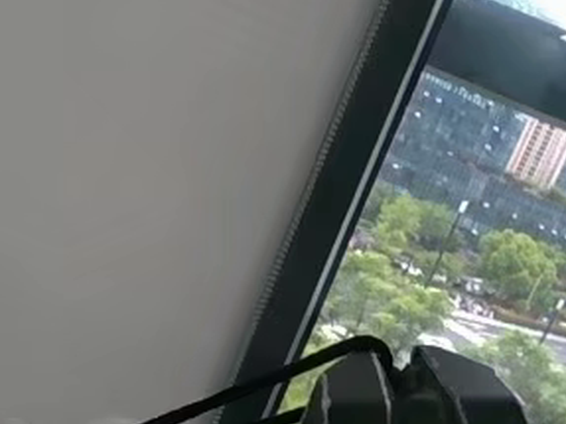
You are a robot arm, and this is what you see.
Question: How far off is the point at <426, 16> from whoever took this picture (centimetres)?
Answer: about 74 centimetres

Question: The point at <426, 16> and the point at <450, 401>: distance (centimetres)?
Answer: about 71 centimetres

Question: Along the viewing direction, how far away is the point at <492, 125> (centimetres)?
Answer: about 79 centimetres

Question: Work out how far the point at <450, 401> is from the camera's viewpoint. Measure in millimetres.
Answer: about 74 millimetres

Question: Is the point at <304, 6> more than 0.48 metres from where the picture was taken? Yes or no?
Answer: yes

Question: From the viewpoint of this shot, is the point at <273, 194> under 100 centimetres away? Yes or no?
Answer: yes

